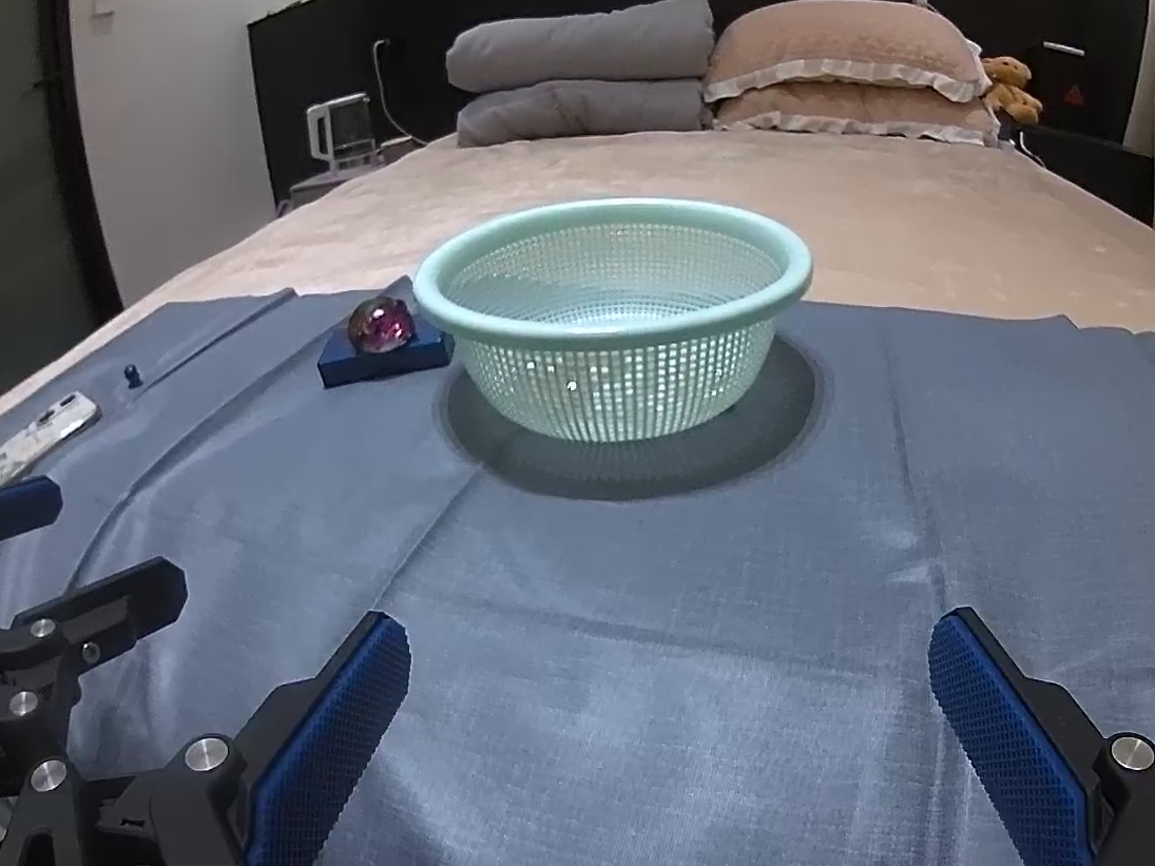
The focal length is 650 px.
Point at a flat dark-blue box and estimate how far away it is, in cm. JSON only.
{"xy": [347, 367], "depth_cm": 37.3}
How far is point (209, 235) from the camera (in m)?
1.66
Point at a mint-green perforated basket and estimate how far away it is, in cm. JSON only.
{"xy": [600, 283], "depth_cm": 41.6}
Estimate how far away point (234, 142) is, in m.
1.69
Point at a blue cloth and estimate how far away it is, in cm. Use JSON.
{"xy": [980, 494], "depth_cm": 25.7}
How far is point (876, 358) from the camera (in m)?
0.37
